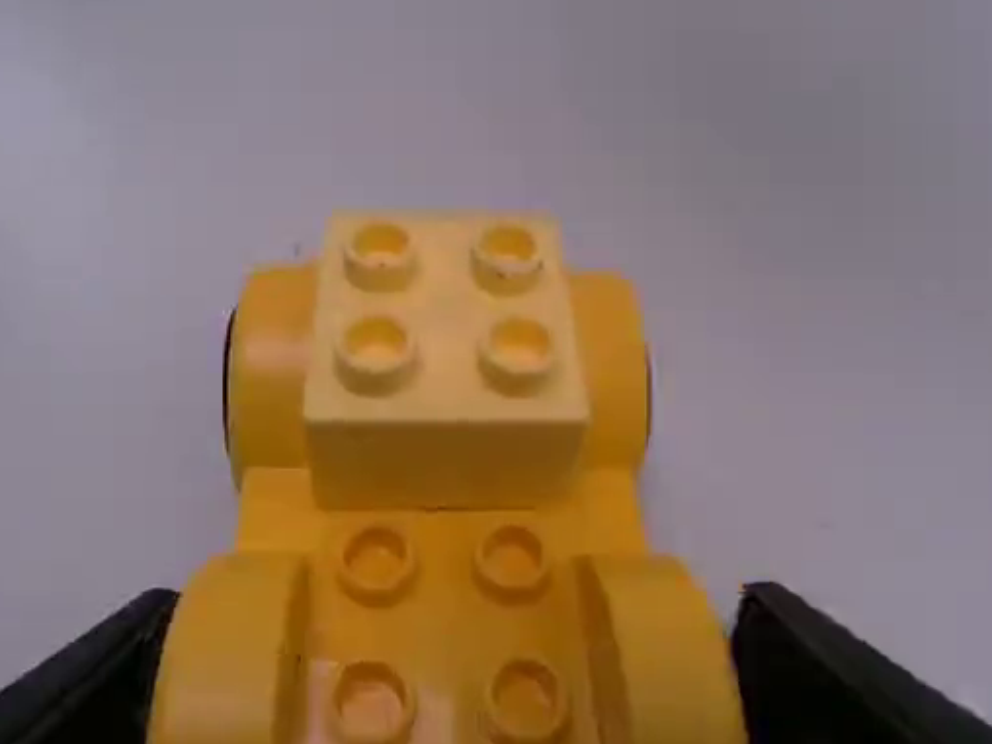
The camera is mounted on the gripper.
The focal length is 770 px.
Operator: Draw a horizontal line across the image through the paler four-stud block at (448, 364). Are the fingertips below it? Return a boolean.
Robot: True
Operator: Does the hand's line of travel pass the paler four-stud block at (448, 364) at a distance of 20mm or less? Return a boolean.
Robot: False
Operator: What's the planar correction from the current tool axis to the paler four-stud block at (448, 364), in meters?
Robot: left 0.002 / up 0.032
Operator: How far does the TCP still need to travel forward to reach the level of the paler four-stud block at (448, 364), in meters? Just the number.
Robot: 0.011
